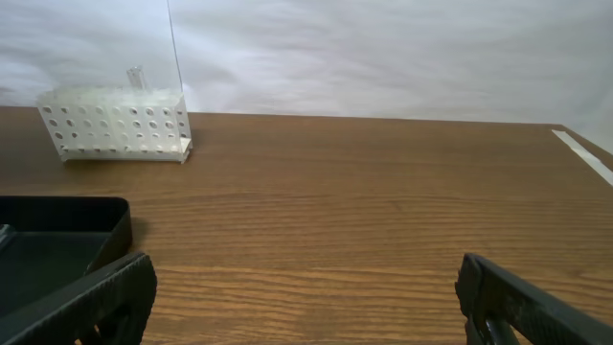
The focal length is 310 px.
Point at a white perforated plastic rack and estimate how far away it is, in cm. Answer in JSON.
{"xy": [109, 123], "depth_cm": 43.2}
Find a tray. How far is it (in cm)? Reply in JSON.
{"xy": [64, 233], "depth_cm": 33.3}
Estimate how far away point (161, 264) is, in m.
0.31
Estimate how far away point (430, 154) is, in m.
0.51
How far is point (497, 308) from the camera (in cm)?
7.7
